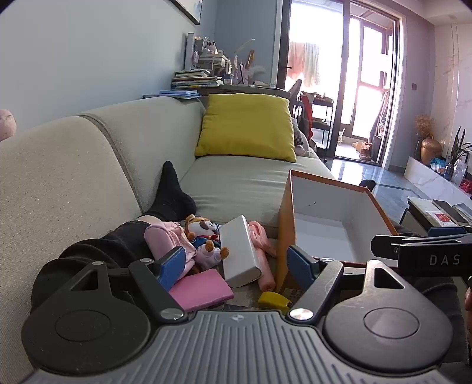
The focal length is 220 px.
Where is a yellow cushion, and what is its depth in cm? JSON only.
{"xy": [246, 125], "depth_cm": 96.9}
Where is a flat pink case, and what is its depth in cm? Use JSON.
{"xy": [201, 291], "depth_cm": 30.6}
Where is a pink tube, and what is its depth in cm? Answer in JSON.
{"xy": [262, 254], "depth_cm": 38.7}
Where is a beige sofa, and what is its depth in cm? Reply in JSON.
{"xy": [74, 177], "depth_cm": 30.7}
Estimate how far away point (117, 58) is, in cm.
63.2
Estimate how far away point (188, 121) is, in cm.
91.6
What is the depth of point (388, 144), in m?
2.386
